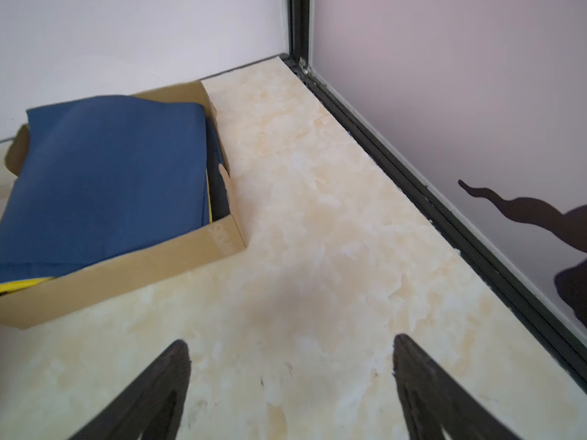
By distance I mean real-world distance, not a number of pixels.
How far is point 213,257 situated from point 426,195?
270 millimetres

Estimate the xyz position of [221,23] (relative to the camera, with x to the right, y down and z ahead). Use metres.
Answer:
(-0.126, -0.322, 0.421)

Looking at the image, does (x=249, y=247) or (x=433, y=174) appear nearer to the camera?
(x=249, y=247)

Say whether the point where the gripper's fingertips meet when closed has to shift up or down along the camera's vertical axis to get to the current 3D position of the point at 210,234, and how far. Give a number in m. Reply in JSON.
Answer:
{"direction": "up", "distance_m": 0.036}

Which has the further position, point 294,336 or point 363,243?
point 363,243

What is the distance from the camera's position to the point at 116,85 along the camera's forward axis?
16.13 inches

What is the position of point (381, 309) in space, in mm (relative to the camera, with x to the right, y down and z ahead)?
(77, 72, 217)

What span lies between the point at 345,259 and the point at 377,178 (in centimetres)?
10.9

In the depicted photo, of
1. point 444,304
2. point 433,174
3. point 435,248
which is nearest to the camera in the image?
point 444,304

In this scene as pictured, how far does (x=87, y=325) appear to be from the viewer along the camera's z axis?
0.723 ft

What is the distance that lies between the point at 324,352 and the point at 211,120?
0.280 metres

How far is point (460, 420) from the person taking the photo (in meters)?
0.063

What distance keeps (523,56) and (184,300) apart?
1.151ft

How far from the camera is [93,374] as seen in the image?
0.201 meters

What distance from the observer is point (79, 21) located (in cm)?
34.1

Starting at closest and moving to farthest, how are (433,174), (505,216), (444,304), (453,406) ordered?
1. (453,406)
2. (444,304)
3. (505,216)
4. (433,174)

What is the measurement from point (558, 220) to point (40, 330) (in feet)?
1.552

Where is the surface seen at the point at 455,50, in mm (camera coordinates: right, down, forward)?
(165, -161, 246)

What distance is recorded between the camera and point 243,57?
0.474 meters

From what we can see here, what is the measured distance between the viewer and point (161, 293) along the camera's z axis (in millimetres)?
232

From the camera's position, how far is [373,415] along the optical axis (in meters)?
0.181

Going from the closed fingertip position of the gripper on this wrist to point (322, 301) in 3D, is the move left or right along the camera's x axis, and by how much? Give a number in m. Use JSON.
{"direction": "right", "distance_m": 0.026}

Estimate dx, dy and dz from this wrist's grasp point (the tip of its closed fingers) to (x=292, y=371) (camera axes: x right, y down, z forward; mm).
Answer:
(-1, 63, 100)

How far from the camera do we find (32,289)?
0.183 meters

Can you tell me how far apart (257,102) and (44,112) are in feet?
0.862

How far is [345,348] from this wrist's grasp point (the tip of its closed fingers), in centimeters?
12.5
